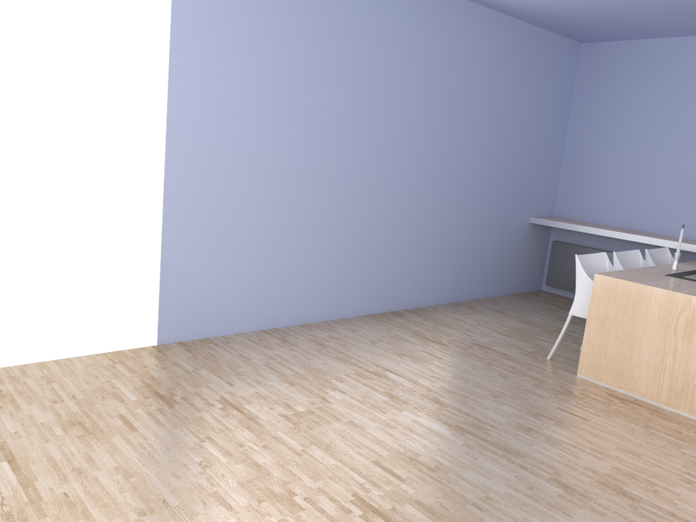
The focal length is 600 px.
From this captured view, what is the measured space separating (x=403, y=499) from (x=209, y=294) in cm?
213

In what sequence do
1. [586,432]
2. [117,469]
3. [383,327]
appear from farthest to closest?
[383,327], [586,432], [117,469]

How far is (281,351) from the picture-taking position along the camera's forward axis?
400 centimetres

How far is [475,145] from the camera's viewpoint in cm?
559

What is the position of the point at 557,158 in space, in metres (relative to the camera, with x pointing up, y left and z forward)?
(1.11, -2.27, 6.54)

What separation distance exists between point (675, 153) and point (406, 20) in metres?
2.99

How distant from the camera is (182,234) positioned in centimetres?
385

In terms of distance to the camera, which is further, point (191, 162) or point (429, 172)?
point (429, 172)

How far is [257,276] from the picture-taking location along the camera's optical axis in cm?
429

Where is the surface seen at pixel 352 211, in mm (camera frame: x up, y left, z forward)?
(389, -35, 4757)

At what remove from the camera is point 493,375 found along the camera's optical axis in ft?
13.0

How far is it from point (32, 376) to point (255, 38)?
2.43 meters

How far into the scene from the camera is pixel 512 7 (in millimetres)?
5202

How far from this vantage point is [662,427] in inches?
134

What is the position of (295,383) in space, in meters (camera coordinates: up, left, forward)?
(-0.71, 0.31, 3.50)

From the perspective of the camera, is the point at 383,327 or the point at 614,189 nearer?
the point at 383,327

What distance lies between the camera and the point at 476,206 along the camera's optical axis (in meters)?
5.78

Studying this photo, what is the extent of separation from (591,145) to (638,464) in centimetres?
424

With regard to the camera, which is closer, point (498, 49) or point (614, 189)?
point (498, 49)

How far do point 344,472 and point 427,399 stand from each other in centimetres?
99

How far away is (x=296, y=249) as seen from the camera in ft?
14.7

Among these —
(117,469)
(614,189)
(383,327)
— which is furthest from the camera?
(614,189)

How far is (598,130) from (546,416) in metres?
3.97
